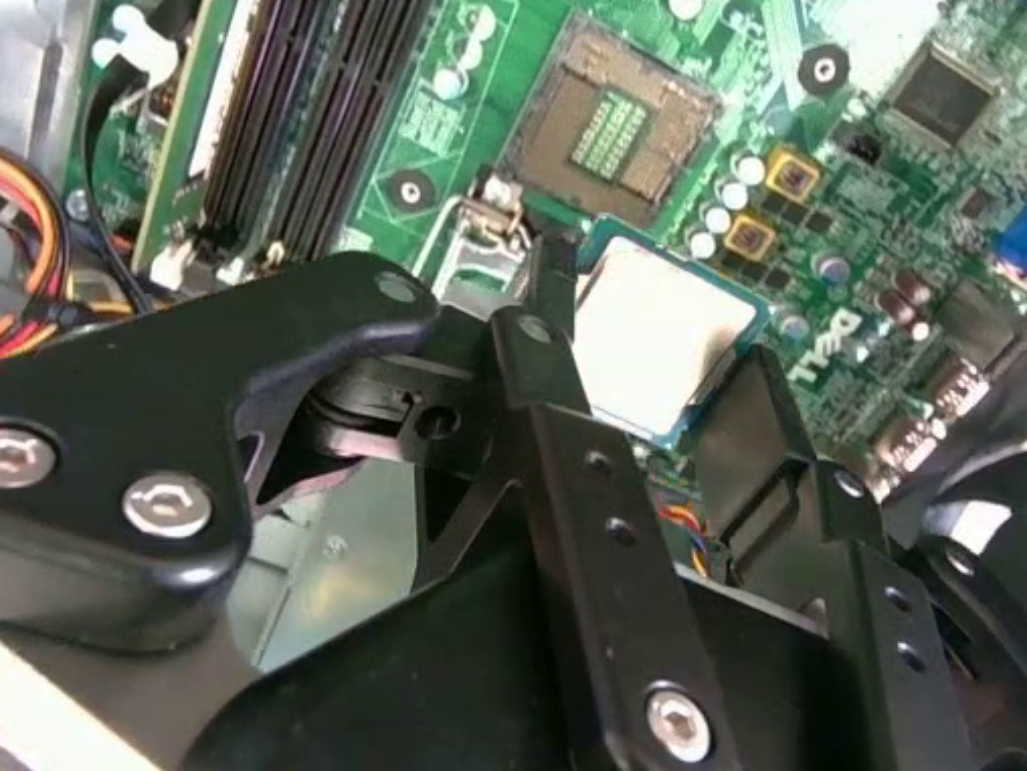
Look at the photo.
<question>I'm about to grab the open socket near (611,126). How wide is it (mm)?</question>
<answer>40 mm</answer>
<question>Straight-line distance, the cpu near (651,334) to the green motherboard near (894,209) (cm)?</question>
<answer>10 cm</answer>
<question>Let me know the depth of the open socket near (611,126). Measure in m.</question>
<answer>0.20 m</answer>
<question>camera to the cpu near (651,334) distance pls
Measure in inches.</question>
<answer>6 in</answer>
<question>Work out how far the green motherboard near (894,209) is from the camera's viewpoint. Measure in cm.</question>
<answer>21 cm</answer>
